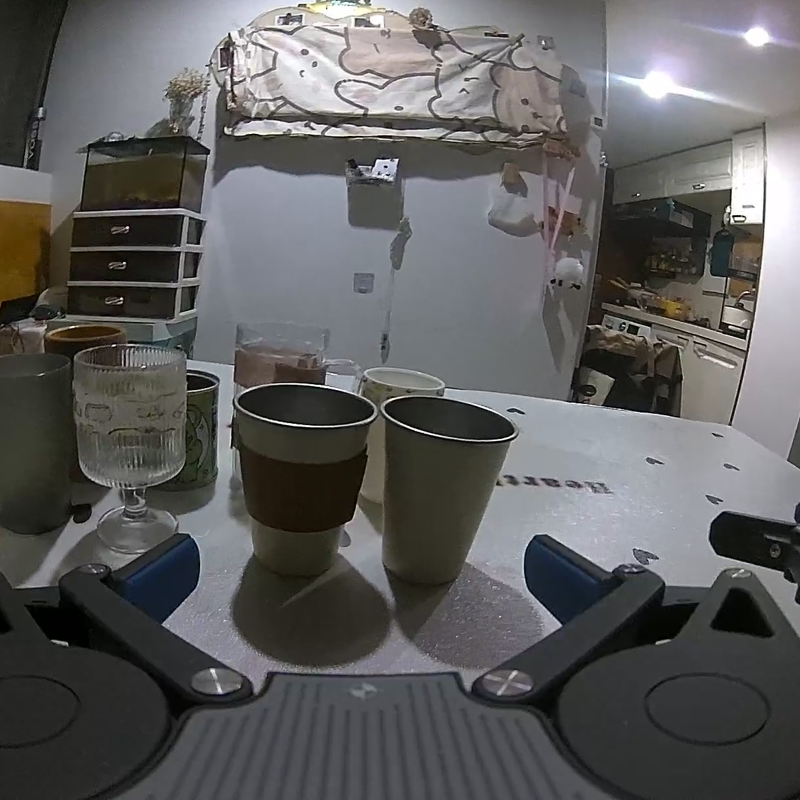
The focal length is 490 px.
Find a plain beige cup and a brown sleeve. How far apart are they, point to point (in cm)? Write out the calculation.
Plain beige cup: at (439, 490), depth ≈ 27.8 cm
Brown sleeve: at (301, 484), depth ≈ 26.7 cm
Difference across the image ≈ 7.8 cm
Depth difference = 27.8 - 26.7 = 1.1 cm
Straight-line distance = sqrt(difference across the image^2 + depth difference^2) = sqrt(7.8^2 + 1.1^2) = 7.9 cm
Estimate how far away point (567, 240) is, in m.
1.279
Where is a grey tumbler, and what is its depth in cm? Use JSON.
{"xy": [24, 441], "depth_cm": 26.4}
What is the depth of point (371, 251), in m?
1.326
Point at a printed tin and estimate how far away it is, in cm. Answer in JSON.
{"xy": [199, 431], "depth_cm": 38.2}
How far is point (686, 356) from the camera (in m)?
2.227
